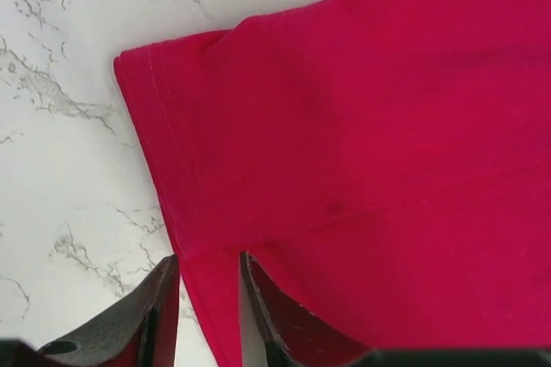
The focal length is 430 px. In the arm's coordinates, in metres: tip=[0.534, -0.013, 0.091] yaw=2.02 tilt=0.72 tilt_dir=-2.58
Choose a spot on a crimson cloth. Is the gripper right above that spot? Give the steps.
Crimson cloth: at (361, 137)
Spot straight below the gripper: (221, 227)
Gap right in the image ≈ 0.066 m
Gap up in the image ≈ 0.043 m
Image right, in the arm's axes = (cos(yaw), sin(yaw)) = (cos(2.02), sin(2.02)) = (-0.434, 0.901)
Image up, in the arm's axes = (-sin(yaw), cos(yaw)) = (-0.901, -0.434)
Move = gap right × image right + gap up × image up = 0.066 × (-0.434, 0.901) + 0.043 × (-0.901, -0.434) = (-0.067, 0.041) m
New position = tip + move = (0.534, -0.013) + (-0.067, 0.041) = (0.467, 0.028) m
Distance to move = √((-0.067)² + 0.041²) = 0.079 m
Lined up (within 0.02 m)? 0.079 ≥ 0.02, so no
